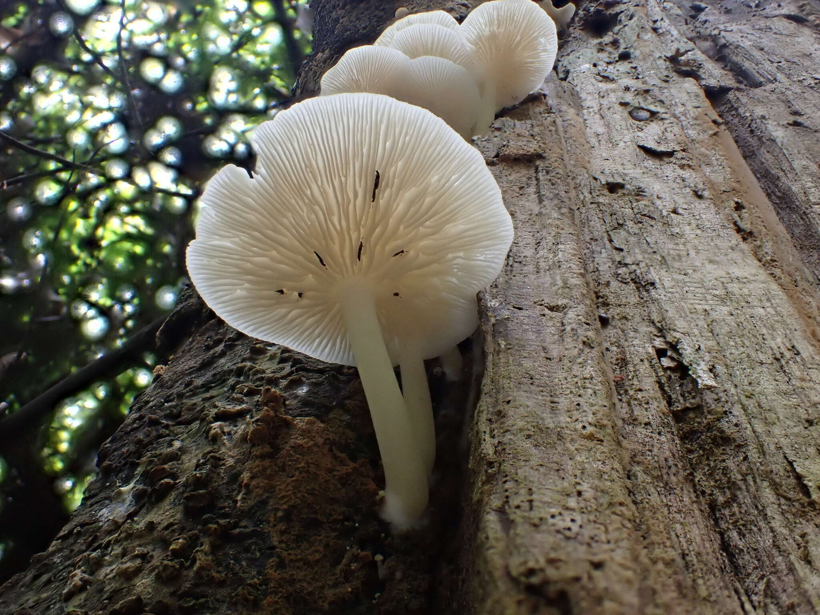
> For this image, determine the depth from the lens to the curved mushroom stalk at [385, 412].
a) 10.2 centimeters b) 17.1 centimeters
a
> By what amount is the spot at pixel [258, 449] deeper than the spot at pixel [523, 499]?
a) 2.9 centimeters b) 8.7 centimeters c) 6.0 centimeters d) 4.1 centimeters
a
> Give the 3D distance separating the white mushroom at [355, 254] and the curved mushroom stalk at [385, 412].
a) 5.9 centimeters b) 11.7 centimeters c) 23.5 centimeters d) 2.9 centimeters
d
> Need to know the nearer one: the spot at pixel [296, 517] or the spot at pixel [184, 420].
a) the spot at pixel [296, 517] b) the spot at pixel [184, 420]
a
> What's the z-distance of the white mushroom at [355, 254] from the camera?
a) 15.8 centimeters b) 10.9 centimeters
b
